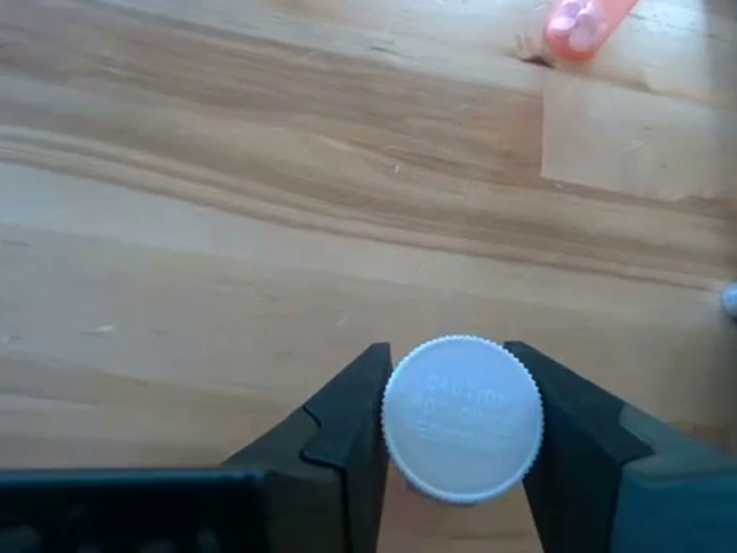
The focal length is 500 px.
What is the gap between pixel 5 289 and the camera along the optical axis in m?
0.137

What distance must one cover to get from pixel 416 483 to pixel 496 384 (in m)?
0.020

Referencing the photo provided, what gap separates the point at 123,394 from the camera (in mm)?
133

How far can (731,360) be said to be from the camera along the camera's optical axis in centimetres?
15.6

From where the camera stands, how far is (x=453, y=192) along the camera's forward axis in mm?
161

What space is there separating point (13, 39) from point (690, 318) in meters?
0.231

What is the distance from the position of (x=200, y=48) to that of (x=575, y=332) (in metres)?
0.150

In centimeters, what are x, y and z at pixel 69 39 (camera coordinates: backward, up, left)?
(-16.0, 7.3, 9.2)

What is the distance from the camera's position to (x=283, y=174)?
155 mm

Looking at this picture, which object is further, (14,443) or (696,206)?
(696,206)

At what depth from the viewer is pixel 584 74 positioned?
18.1 centimetres

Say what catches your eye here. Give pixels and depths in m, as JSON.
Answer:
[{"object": "white cap", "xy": [462, 418], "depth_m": 0.077}]

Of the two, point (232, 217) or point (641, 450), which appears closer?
point (641, 450)

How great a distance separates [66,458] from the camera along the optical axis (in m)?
0.128

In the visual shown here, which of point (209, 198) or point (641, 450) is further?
point (209, 198)

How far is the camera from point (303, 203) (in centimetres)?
15.4

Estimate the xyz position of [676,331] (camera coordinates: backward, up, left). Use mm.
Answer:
(-157, -18, -102)

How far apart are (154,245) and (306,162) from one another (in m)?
0.051
